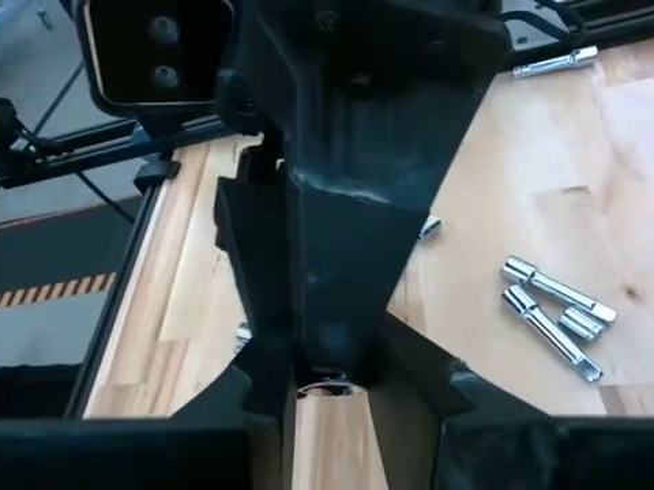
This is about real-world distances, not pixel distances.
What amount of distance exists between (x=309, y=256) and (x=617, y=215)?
0.327 metres

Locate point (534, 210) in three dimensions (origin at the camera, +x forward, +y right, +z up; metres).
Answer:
(0.353, 0.159, 0.027)

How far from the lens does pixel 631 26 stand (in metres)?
0.437

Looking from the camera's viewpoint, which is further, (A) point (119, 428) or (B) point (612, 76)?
(B) point (612, 76)

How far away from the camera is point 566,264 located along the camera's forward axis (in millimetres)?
319

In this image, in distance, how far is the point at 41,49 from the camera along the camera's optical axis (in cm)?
331.6

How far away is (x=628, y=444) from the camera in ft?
0.122

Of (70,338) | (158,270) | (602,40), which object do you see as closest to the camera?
(158,270)

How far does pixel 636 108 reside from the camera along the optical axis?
0.393 m

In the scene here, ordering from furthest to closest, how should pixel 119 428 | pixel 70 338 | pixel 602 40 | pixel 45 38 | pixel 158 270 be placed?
pixel 45 38 > pixel 70 338 > pixel 602 40 > pixel 158 270 > pixel 119 428

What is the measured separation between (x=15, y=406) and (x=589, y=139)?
2.625ft

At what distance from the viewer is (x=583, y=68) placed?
440mm

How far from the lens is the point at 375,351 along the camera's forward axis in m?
0.087

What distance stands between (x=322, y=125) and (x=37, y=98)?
3404mm

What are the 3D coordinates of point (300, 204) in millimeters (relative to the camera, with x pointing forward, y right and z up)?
(82, -5, 7)

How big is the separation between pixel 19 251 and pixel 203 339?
1868mm

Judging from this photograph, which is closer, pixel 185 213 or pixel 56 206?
pixel 185 213

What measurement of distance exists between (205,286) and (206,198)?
118 mm

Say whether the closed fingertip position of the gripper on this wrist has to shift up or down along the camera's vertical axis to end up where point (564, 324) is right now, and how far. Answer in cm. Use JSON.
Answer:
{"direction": "down", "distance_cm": 3.1}

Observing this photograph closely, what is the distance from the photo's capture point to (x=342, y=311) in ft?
0.279

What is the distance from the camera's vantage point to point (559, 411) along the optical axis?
0.262m

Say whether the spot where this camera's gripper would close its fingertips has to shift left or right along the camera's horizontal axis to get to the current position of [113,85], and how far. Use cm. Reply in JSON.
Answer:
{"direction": "left", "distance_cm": 7.1}

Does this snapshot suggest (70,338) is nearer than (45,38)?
Yes

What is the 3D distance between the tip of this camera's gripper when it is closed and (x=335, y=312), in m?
0.026

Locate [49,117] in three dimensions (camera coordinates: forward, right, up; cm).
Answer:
(255.2, -170.7, 78.4)

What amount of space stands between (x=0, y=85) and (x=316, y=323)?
4040 millimetres

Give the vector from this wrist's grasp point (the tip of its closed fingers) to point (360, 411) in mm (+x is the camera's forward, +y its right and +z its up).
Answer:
(177, 20, -89)
